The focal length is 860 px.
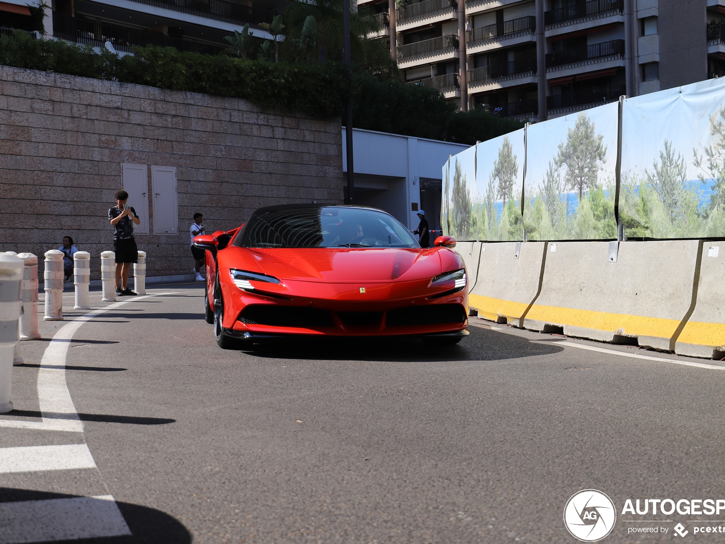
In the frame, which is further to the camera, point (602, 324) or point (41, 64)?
point (41, 64)

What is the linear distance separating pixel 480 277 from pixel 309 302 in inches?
207

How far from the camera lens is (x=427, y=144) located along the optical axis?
122 ft

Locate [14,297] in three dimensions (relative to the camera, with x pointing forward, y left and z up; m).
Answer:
(4.74, 1.92, -0.14)

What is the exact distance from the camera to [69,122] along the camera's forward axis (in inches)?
918

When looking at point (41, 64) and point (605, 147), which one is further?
point (41, 64)

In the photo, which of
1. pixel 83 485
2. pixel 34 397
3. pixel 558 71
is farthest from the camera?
pixel 558 71

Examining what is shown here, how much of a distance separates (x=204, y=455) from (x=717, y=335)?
4.65 m

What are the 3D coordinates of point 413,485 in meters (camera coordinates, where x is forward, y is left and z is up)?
(3.31, -0.19, -0.82)

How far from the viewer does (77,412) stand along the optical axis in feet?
15.2

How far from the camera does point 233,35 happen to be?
43.0m

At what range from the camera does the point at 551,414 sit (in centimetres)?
463

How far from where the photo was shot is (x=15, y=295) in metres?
4.75

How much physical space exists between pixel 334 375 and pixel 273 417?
4.85 ft

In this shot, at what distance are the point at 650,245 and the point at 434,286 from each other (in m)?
2.17

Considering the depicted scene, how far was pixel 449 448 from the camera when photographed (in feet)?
12.8

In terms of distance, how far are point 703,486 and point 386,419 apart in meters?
1.69

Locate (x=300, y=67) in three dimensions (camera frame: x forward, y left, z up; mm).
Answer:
(29688, 2150, 7044)

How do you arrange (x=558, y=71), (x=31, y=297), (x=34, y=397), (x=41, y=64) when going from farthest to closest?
(x=558, y=71) > (x=41, y=64) > (x=31, y=297) > (x=34, y=397)

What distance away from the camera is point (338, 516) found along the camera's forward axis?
2.93m

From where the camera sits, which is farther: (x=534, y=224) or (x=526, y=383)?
(x=534, y=224)

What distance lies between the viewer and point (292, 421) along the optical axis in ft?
14.5

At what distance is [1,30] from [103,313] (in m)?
26.5
